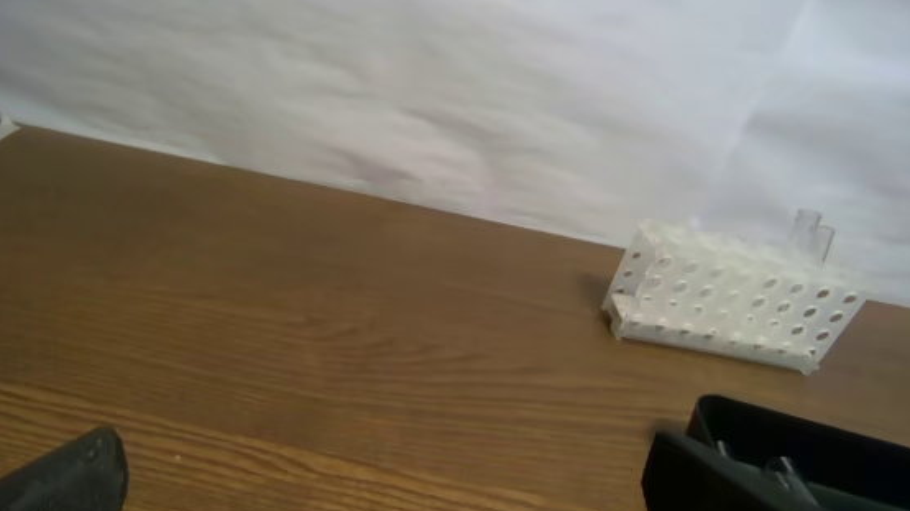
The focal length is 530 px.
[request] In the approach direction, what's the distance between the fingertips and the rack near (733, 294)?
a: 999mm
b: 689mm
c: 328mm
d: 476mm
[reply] c
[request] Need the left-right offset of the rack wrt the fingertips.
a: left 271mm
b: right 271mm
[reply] b
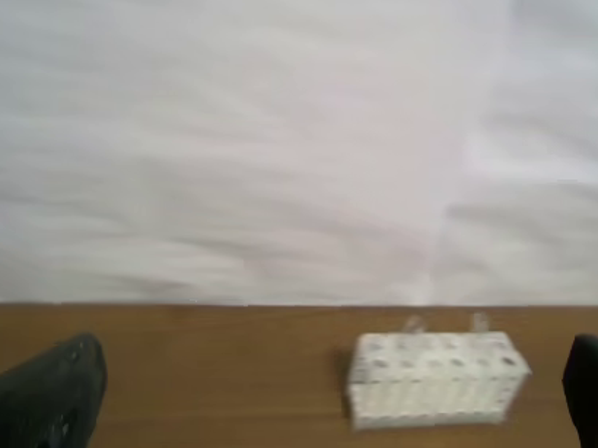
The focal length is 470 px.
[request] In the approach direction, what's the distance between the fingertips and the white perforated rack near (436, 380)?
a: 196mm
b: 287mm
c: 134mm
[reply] b
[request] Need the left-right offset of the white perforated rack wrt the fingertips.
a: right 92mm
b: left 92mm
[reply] a
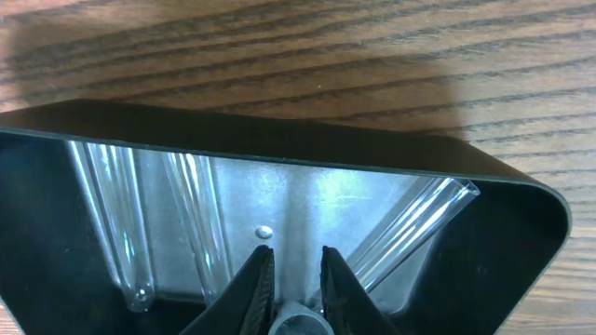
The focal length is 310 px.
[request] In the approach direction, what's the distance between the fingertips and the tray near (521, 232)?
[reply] 6mm
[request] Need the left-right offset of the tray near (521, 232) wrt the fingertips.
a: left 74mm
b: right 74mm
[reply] b
